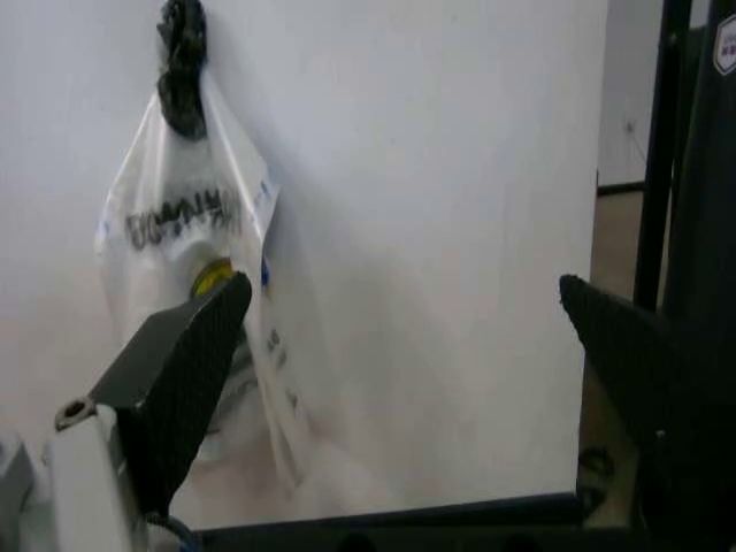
The distance from the camera to the spot at [266, 363] is 424 mm.
Between the spot at [361, 100] and the spot at [469, 404], the one lying at greater depth is the spot at [469, 404].
Checking the spot at [344, 193] against the spot at [235, 244], the one with less depth is the spot at [235, 244].
Judging by eye, the spot at [298, 262] is 510 mm from the camera.
The picture puts the spot at [258, 102] at a depth of 465 mm.
